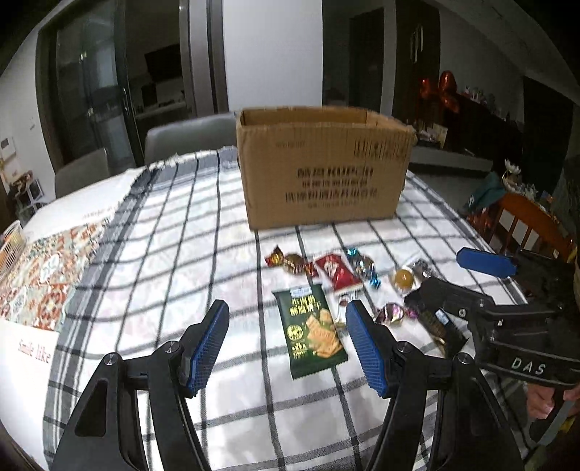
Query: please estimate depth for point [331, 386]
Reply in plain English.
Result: The depth is 16.4 centimeters.
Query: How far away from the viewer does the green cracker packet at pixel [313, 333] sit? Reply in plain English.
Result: Maybe 18.9 centimeters.
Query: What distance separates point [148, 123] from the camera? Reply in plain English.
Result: About 247.7 centimeters from the camera.
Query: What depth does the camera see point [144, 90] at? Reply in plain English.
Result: About 235.1 centimeters.
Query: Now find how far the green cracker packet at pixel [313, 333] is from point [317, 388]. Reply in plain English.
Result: Roughly 5.2 centimeters in a straight line.
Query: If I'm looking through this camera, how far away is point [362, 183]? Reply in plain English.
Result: I'd say 28.2 centimeters.
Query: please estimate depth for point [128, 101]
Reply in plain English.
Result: About 97.3 centimeters from the camera.
